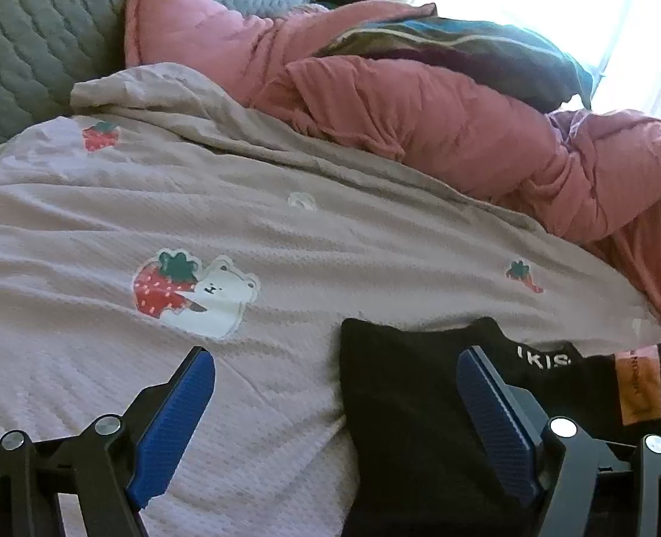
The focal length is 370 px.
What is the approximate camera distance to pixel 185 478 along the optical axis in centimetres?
15.5

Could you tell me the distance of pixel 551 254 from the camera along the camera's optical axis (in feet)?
1.678

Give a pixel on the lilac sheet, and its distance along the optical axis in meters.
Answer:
(68, 250), 0.230 meters

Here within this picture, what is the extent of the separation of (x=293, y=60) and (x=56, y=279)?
48.7cm

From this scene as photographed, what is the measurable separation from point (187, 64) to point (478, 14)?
2.548 meters

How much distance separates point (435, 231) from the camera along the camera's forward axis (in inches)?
17.28

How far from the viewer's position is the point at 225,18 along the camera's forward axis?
0.538 m

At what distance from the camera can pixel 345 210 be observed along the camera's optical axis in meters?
0.428

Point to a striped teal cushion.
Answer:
(483,48)

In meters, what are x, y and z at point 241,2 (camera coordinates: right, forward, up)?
(-0.255, 0.822, 0.758)

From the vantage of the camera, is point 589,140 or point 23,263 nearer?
point 23,263

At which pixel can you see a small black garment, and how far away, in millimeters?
[411, 415], 222 millimeters

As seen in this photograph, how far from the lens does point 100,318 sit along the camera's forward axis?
0.207m

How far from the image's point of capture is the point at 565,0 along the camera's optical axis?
194.2cm

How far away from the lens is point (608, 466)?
0.179 ft

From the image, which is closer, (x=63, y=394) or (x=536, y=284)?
(x=63, y=394)

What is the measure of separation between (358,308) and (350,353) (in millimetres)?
61

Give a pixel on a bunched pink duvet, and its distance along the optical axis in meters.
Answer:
(542, 161), 0.500 meters

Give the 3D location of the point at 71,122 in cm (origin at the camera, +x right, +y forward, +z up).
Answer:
(-31.9, 34.1, 17.8)

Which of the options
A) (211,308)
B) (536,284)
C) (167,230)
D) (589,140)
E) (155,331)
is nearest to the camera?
(155,331)

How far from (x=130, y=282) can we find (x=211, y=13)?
550mm
